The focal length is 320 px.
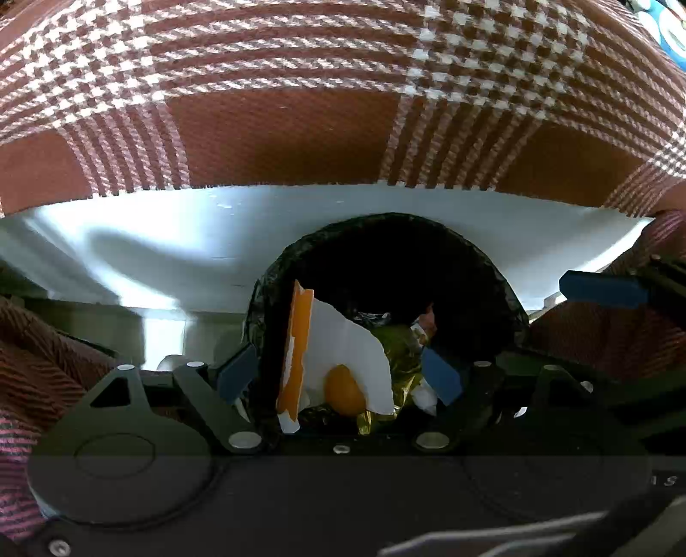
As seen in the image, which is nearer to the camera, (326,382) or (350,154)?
(350,154)

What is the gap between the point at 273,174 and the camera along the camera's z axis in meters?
0.19

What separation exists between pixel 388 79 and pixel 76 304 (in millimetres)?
898

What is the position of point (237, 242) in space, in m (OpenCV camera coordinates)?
(-0.127, -0.034, 0.379)

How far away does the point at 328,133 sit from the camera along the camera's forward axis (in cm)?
16.7

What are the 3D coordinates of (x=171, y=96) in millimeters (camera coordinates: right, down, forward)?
(-87, -89, 129)

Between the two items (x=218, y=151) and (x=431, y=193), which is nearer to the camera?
(x=218, y=151)

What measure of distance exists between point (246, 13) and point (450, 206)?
0.26m

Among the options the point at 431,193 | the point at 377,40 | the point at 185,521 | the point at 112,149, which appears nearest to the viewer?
the point at 185,521

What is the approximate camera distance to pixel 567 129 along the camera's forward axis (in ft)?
0.47

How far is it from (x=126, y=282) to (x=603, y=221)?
2.541 ft

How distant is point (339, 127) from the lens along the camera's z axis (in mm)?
163

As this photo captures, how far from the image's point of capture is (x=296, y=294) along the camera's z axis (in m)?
0.31

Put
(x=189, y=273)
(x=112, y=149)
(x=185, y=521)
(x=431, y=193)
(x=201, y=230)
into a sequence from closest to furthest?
1. (x=185, y=521)
2. (x=112, y=149)
3. (x=431, y=193)
4. (x=201, y=230)
5. (x=189, y=273)

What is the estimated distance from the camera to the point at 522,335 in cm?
28.5

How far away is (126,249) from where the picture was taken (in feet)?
1.26

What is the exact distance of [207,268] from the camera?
0.45m

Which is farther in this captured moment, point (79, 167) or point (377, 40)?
point (79, 167)

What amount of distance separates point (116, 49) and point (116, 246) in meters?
0.36

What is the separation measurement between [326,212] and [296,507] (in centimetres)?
30.0

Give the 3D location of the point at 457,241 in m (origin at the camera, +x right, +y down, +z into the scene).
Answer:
(0.125, -0.030, 0.328)

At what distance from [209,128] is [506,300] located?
30.5 cm

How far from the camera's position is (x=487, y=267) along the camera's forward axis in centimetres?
31.2
